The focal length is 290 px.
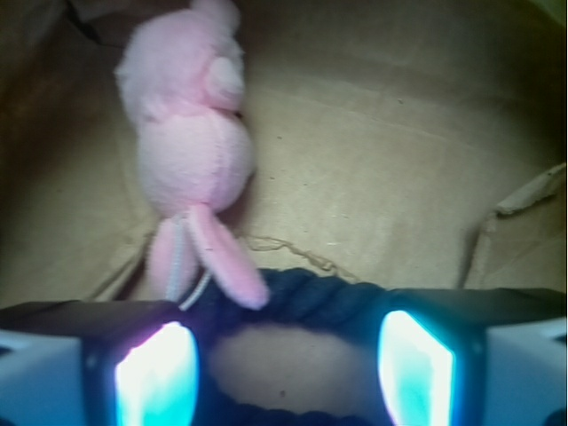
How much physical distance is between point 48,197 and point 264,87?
104 mm

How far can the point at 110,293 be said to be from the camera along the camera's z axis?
0.311 ft

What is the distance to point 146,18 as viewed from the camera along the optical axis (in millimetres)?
127

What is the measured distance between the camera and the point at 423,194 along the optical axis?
10.2 cm

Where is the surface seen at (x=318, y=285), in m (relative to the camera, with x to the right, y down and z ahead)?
(0.016, 0.022, 0.096)

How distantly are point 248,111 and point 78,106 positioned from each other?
8.4 centimetres

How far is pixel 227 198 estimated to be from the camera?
3.25 inches

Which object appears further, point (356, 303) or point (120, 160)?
point (120, 160)

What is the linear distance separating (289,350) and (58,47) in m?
0.170

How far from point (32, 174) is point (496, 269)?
18.7 cm

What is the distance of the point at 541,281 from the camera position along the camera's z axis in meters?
0.085

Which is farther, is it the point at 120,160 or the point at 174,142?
the point at 120,160

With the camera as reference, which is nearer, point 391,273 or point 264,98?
point 391,273

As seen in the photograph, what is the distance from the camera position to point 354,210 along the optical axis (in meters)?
0.103

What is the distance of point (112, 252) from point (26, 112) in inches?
3.52

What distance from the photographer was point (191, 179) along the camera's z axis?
0.255 ft

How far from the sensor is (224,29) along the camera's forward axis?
0.298 ft

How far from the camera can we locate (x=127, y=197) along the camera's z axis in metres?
0.115

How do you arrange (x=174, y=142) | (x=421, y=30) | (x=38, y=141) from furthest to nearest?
(x=38, y=141) > (x=421, y=30) > (x=174, y=142)

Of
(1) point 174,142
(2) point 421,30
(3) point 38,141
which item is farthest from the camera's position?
(3) point 38,141

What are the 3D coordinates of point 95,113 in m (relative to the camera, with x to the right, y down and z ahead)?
(-0.081, -0.048, 0.131)

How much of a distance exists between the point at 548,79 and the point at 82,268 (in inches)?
7.30

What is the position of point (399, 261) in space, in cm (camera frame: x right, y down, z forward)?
(4.3, 1.5, 9.6)
